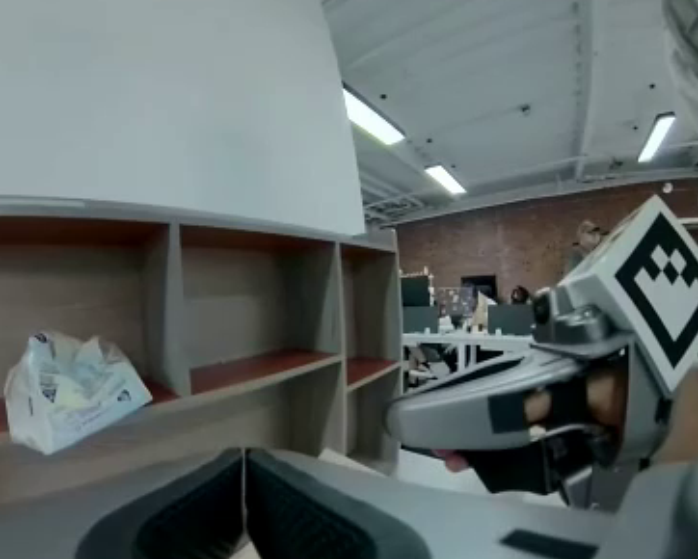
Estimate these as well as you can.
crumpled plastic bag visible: Yes
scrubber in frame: No
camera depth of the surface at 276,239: 46.6 cm
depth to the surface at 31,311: 21.5 cm
